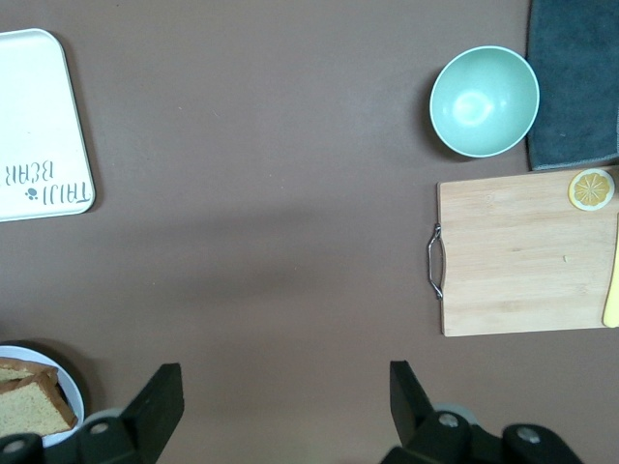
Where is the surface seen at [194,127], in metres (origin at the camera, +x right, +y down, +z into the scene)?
(-0.172, -0.156, 0.548)

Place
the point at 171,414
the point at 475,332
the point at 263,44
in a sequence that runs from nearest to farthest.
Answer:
the point at 171,414, the point at 263,44, the point at 475,332

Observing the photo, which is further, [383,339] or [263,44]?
[383,339]

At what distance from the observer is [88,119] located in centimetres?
55.8

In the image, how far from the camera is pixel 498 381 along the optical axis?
1.929 ft

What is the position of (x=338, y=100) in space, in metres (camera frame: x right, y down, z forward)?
(0.037, -0.188, 0.526)

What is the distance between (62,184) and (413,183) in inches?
21.16

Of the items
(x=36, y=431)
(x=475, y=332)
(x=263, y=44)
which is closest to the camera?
(x=263, y=44)

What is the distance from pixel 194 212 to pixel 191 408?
343 millimetres

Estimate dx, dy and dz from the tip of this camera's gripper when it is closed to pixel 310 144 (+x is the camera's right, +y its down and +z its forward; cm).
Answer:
(1.0, -18.8, 37.7)

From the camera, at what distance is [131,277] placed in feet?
1.978

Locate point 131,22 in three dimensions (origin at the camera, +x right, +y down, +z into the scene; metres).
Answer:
(-0.257, -0.300, 0.526)

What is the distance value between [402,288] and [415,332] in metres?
0.074

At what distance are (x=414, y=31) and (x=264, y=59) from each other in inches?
8.19

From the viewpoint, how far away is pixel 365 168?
0.543 m

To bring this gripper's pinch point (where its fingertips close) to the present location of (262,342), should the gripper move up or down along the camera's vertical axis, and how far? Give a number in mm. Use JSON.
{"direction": "down", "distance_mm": 118}

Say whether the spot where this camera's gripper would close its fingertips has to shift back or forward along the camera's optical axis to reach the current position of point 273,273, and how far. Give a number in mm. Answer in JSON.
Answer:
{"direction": "forward", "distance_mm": 420}

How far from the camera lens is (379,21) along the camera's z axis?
50.2cm

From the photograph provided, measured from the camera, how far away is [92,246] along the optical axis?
1.960ft

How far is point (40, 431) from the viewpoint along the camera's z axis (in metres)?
0.606

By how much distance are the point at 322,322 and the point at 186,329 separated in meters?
0.225

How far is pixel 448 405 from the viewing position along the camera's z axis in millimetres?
602

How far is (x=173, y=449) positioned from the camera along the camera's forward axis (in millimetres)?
661

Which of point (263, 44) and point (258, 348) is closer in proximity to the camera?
point (263, 44)

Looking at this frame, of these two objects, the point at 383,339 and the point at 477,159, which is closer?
the point at 477,159

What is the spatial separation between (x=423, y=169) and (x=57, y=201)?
56.4 cm

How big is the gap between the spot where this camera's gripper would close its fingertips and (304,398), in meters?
0.506
